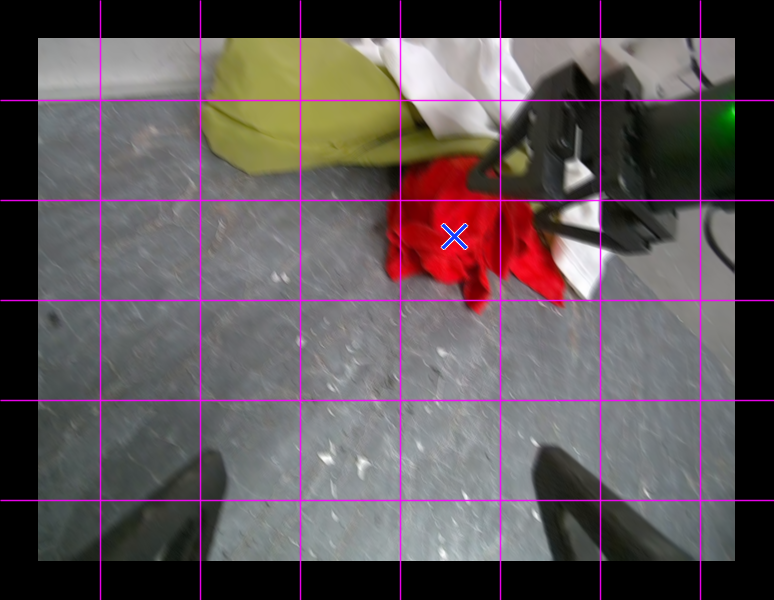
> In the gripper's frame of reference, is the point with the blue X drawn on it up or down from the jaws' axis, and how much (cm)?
0.5 centimetres up
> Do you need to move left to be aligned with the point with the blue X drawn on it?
No
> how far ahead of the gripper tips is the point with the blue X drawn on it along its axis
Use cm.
Roughly 21.0 centimetres
